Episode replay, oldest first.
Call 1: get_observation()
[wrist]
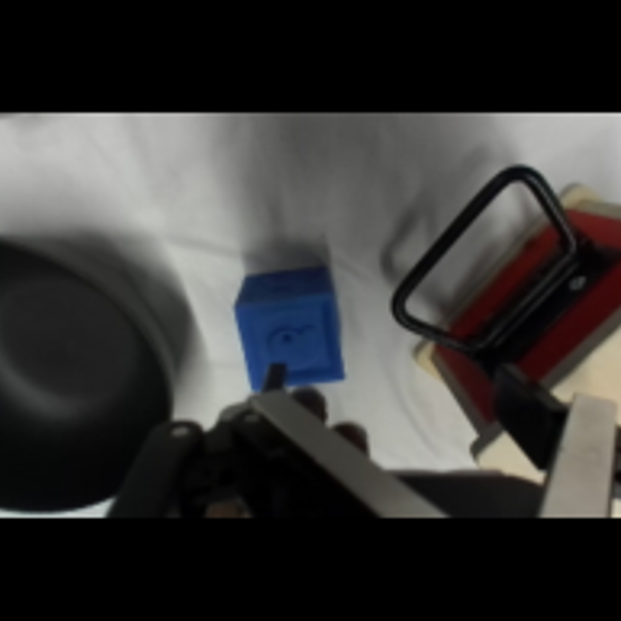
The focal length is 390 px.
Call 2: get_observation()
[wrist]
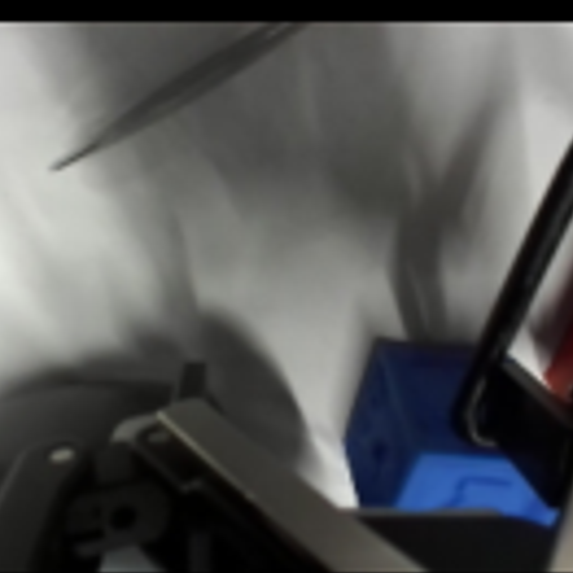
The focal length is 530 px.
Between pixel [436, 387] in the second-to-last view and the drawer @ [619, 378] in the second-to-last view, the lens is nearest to the drawer @ [619, 378] in the second-to-last view.
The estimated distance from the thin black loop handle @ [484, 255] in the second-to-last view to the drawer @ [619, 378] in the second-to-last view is 10.7 cm.
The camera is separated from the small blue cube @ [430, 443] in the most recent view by 14.8 cm.
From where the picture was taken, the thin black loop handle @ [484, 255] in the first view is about 25.0 cm away.
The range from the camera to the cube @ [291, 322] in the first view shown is 21.1 cm.
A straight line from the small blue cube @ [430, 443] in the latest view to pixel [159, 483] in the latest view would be 8.2 cm long.
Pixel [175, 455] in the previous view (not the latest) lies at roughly 9.0 cm from the camera.
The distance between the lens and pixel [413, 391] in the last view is 16.8 cm.
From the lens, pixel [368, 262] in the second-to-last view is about 25.1 cm away.
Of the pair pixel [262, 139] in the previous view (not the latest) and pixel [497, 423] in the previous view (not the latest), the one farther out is pixel [262, 139] in the previous view (not the latest).
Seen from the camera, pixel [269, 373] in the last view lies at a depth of 20.0 cm.
